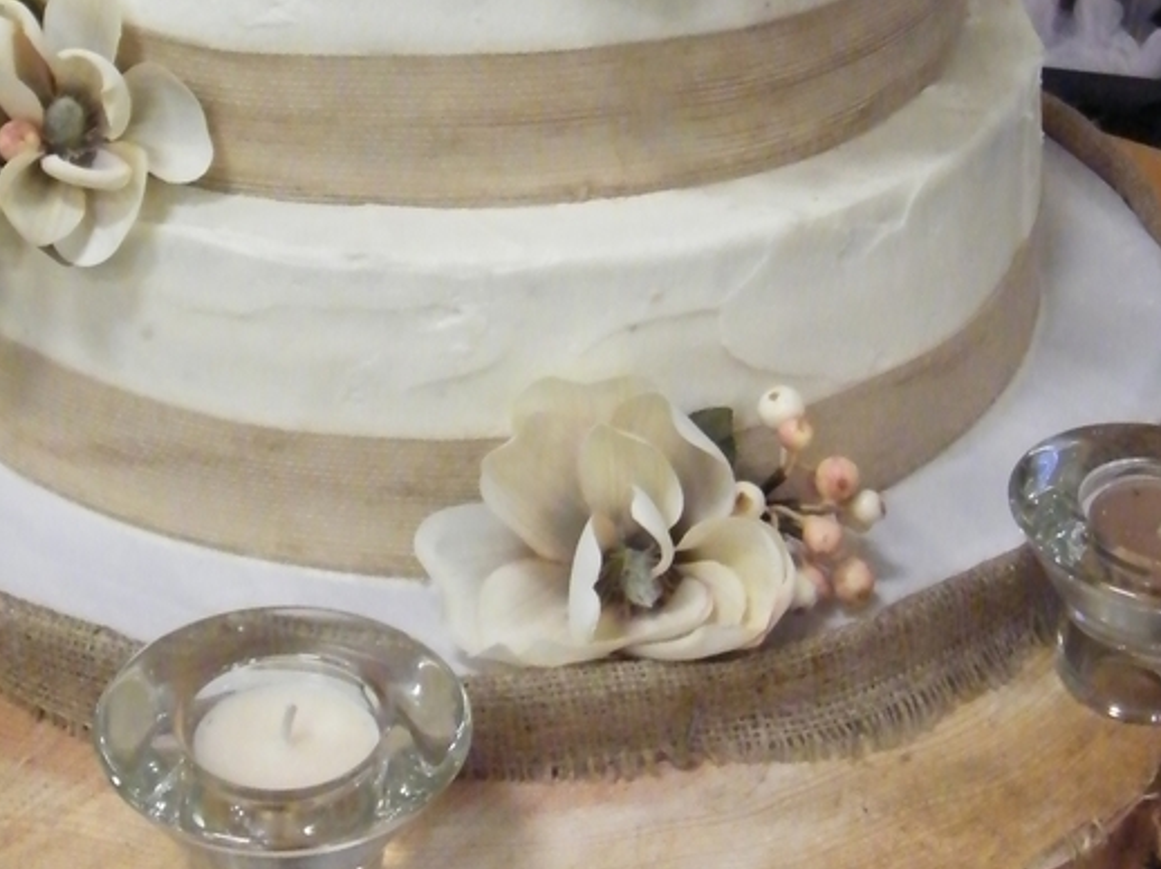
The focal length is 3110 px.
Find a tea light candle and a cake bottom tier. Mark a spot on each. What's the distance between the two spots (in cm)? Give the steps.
Tea light candle: at (285, 731), depth ≈ 72.7 cm
Cake bottom tier: at (485, 310), depth ≈ 78.2 cm
Offset across the image ≈ 10.3 cm
Depth offset = 78.2 − 72.7 = 5.5 cm
Distance = √(offset across the image² + depth offset²) = √(10.3² + 5.5²) = 11.7 cm
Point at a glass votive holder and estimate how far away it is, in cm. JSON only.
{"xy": [283, 762], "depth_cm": 71.8}
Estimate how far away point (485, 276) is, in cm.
77.9
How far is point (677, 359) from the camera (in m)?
0.799
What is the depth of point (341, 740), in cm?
72.5
